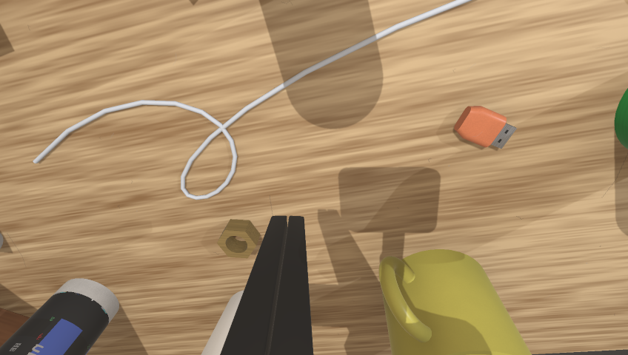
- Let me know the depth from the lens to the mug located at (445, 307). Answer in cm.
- I'd say 19.0 centimetres.
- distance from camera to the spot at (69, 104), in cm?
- Close to 19.9 centimetres.
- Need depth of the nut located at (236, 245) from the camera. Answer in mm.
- Its depth is about 238 millimetres.
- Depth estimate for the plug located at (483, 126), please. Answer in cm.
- The plug located at (483, 126) sits about 17.7 centimetres away.
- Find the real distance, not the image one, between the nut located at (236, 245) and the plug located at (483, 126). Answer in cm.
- approx 18.7 centimetres
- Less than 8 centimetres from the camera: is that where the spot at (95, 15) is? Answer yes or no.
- no
